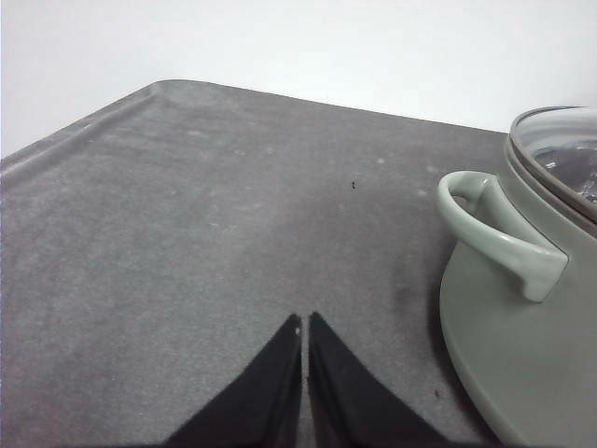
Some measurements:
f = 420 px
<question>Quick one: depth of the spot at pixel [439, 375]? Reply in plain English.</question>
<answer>Roughly 0.267 meters.</answer>
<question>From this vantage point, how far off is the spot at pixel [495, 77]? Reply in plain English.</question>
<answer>0.665 meters, roughly.</answer>
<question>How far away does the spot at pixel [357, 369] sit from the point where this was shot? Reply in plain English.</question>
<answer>The camera is 0.093 meters from the spot at pixel [357, 369].</answer>
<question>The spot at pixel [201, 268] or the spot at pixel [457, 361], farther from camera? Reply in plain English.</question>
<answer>The more distant is the spot at pixel [201, 268].</answer>
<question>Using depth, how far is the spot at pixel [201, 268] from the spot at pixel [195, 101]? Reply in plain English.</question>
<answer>About 0.411 meters apart.</answer>
